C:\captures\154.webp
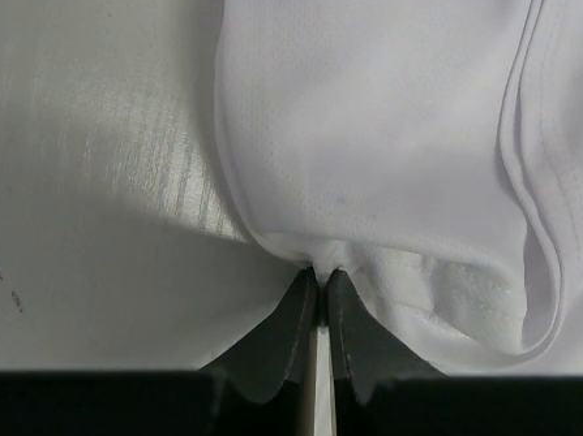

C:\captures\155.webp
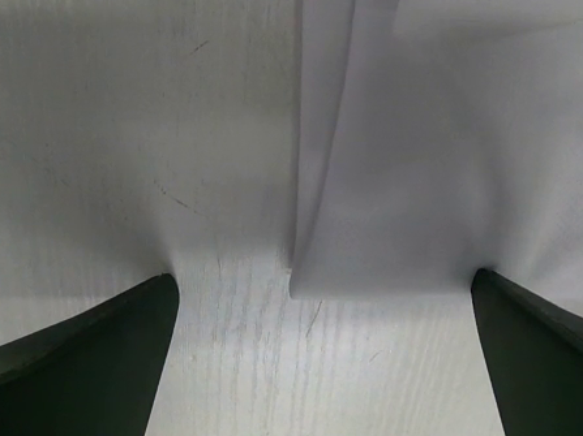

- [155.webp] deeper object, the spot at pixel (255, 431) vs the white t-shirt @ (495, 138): the spot at pixel (255, 431)
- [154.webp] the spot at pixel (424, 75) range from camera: 15.5cm
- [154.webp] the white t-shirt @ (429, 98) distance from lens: 15.8cm
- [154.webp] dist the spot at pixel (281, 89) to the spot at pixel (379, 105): 3.2cm
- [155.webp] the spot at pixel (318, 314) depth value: 15.8cm
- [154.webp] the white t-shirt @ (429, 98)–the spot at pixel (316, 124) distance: 4.3cm
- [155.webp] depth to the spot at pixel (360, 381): 17.5cm
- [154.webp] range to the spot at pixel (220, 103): 13.0cm
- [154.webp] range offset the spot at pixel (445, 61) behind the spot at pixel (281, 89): 2.4cm
